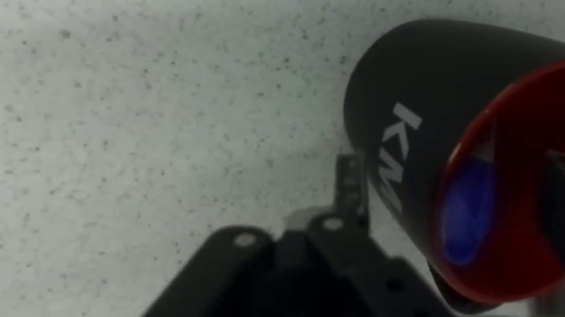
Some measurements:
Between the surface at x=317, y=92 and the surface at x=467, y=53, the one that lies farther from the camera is the surface at x=317, y=92.
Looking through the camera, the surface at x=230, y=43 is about 211 millimeters away.
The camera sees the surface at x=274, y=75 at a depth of 222 millimeters.
